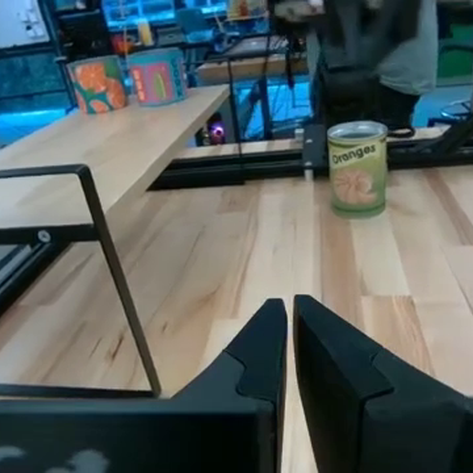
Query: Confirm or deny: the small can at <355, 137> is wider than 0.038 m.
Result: Yes
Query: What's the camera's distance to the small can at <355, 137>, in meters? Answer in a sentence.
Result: The distance between the lens and the small can at <355, 137> is 0.476 m.
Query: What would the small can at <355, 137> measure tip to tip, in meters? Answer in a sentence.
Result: Lengthwise, the small can at <355, 137> comes in at around 0.109 m.
